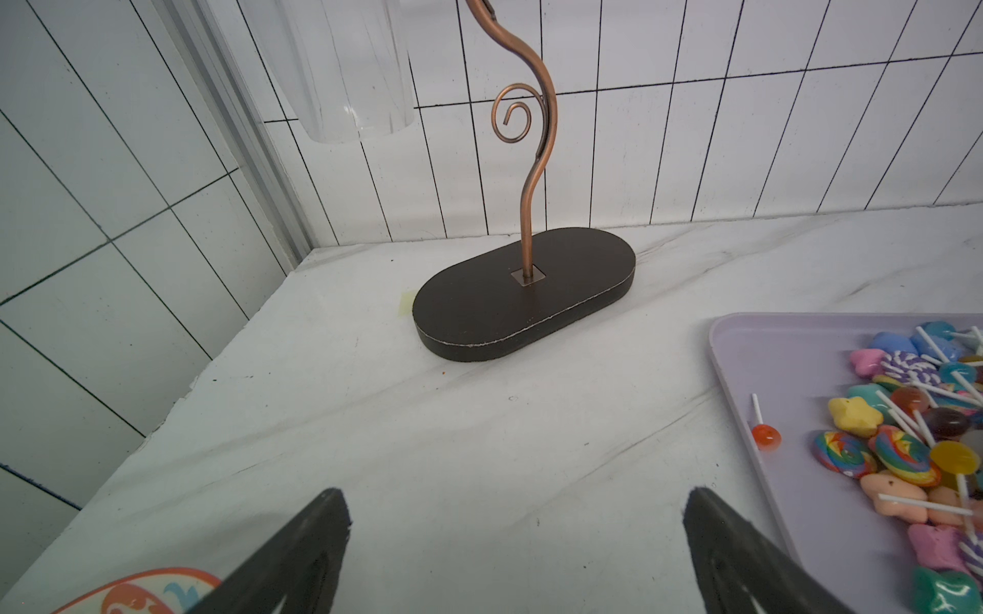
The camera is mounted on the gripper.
Measured along the approach axis, the fingertips are short of the lilac tray at (780, 354) by 5.4 inches.
The off-center distance of the lilac tray at (780, 354) from the gripper centerline is 7.3 inches right.
